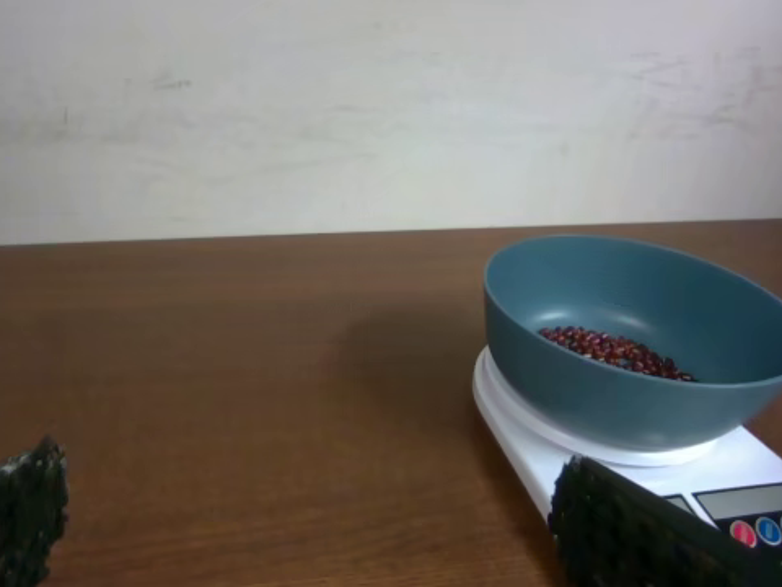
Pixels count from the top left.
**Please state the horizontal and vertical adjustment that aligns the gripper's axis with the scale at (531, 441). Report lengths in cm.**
Move the gripper 12.7 cm right and 14.4 cm down.

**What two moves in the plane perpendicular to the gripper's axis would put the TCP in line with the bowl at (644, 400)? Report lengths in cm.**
To line the gripper up with the bowl at (644, 400) in its own frame, it should move 15.6 cm right and 8.3 cm down.

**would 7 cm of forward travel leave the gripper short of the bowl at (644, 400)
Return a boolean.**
True

